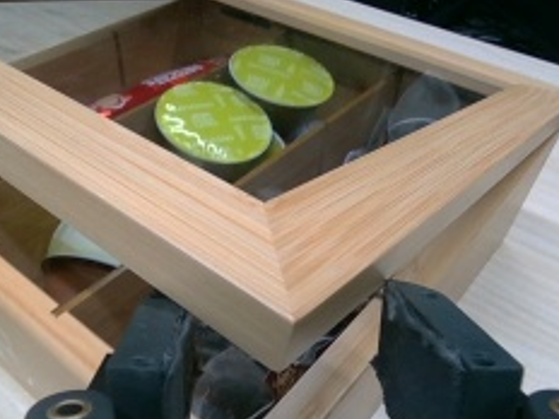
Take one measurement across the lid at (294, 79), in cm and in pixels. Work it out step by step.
Real span ≈ 5.4 cm
Opposite edges: (230, 61), (334, 91)
Span in pixels = √((334 - 230)² + (91 - 61)²) = 108 px
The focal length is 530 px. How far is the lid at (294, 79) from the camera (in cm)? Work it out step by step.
Depth = focal length × real span / span in pixels = 530 × 5.4 / 108 = 26.5 cm
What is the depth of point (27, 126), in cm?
11.7
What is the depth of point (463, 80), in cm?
24.1
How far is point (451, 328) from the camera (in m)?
0.079
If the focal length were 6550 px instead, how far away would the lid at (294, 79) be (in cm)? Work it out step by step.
Depth = focal length × real span / span in pixels = 6550 × 5.4 / 108 = 327.5 cm
